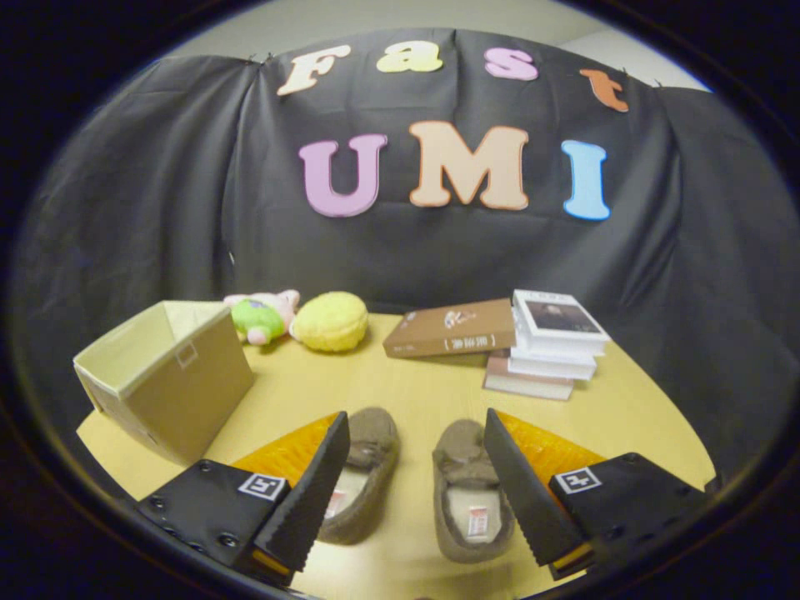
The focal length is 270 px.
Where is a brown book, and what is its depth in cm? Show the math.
Location: (467, 327)
Endpoints: (384, 340), (513, 322)
Apparent size = sqrt((513 - 384)^2 + (340 - 322)^2) = 130 px
Physical size ≈ 25.8 cm
Depth = focal length * physical size / apparent size = 270 * 25.8 / 130 = 53.6 cm
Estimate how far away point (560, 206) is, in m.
0.686
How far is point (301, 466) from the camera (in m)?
0.081
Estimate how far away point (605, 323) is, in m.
0.762
